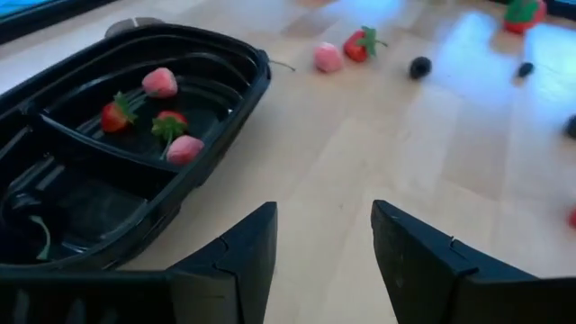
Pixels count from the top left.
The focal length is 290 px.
Operator: Comparing the strawberry located at <361, 43> with the black tupperware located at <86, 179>, which one lies closer to the fingertips of the gripper?
Robot: the black tupperware
Operator: When the small dark berry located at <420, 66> is moved to the black tupperware, does it go right or left in the photo?
Robot: left
Operator: To be at the small dark berry, must the black tupperware go farther from the camera or closer to it?
Robot: farther
Operator: In the image, should the small dark berry move up or down to reach the black tupperware?
Robot: down
